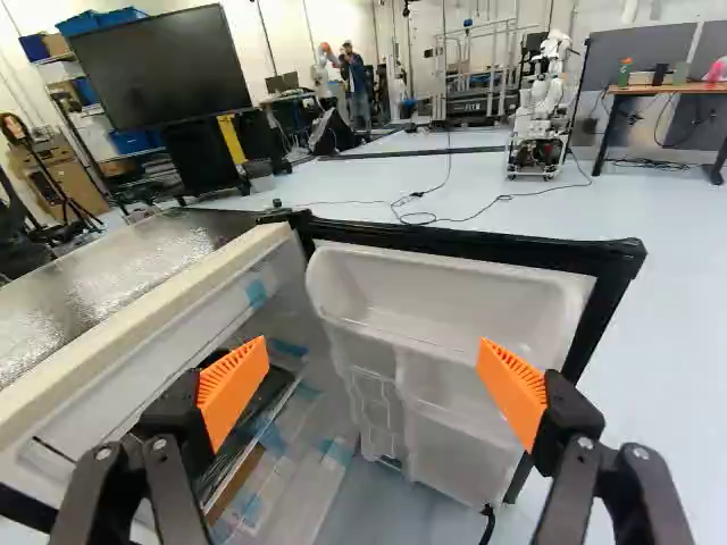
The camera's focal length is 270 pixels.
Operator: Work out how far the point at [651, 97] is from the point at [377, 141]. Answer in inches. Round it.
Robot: 163 inches
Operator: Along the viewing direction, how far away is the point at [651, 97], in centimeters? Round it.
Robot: 237 centimeters
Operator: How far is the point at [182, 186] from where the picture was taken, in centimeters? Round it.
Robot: 366 centimeters
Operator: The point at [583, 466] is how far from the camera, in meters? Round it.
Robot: 0.09 meters
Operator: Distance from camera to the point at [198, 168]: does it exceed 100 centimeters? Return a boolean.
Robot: true
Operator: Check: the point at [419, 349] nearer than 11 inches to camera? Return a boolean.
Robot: false
